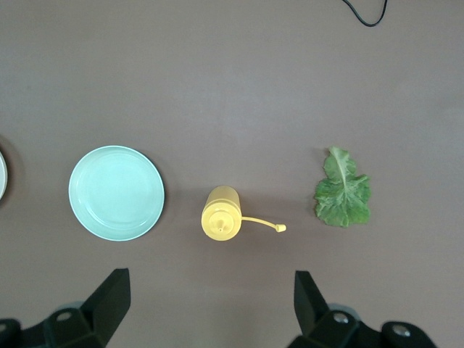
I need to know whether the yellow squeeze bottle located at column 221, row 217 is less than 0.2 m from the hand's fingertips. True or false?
False

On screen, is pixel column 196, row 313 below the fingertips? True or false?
True

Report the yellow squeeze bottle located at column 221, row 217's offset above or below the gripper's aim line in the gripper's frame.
0.033 m down

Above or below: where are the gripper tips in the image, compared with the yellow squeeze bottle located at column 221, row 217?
Below

